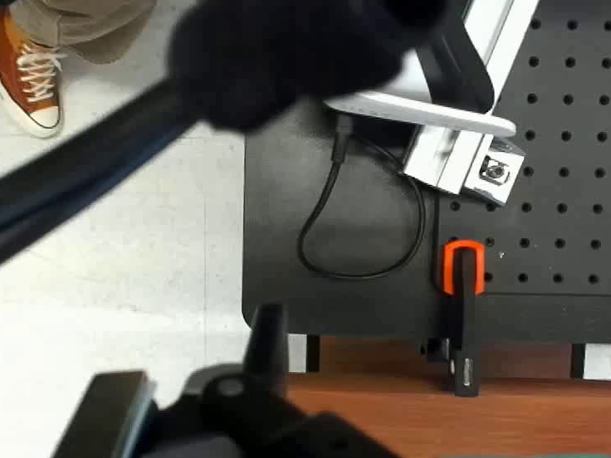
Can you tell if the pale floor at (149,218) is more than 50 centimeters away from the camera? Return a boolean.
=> true
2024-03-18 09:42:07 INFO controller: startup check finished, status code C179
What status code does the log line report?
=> The log line reports status code C179.
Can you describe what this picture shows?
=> A blurry dark gripper hangs over a black work surface with a looped cable, a metal rail and a clamp, with a pale floor and part of a person's foot to the left.
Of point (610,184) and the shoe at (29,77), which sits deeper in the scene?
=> the shoe at (29,77)
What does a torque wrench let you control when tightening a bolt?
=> How much torque is applied
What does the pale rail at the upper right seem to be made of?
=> Metal, probably aluminium
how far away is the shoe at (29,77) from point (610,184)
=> approx. 104.3 centimeters
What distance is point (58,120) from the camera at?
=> approx. 121.3 centimeters
